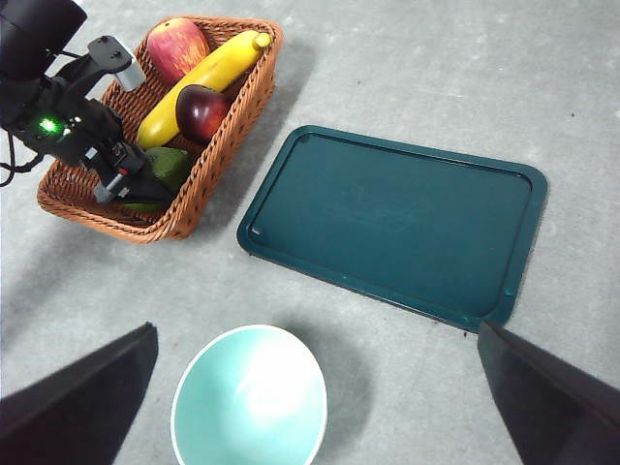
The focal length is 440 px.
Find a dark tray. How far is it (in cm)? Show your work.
Position in the image: (397, 223)
Edge pixels: (269, 172), (528, 258)
Size in the image = sqrt((528 - 269)^2 + (258 - 172)^2) = 273 px
Physical size: about 26.8 cm
Depth = focal length * physical size / size in the image = 440 * 26.8 / 273 = 43.2 cm
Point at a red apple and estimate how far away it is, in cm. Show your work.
Position in the image: (179, 44)
Edge pixels: (154, 64), (197, 27)
Size in the image = sqrt((197 - 154)^2 + (64 - 27)^2) = 57 px
Physical size: about 6.9 cm
Depth = focal length * physical size / size in the image = 440 * 6.9 / 57 = 53.3 cm
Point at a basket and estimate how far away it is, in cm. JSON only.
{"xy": [208, 165], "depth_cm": 42.9}
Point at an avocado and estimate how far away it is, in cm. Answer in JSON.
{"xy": [170, 168], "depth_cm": 44.9}
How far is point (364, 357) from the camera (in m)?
0.368
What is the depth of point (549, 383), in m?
0.089
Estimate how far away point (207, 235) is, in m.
0.468
